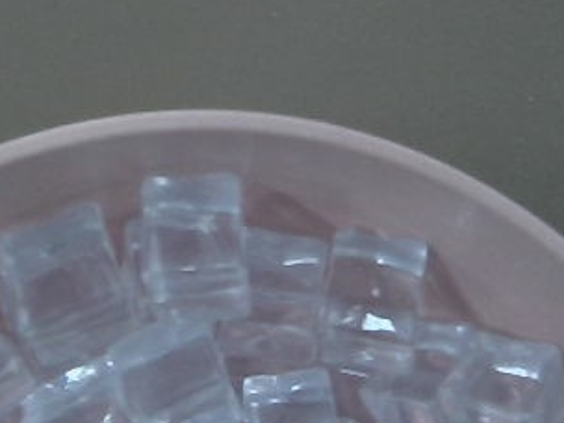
Operator: Dragging the ice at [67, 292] to the right in the image: toward the centre or away from the centre? Answer in JSON.
Robot: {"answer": "toward the centre"}
Operator: To get the ice out of the picture by the longest sideways route, do I slide it right or left? Answer in JSON.
Robot: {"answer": "right"}
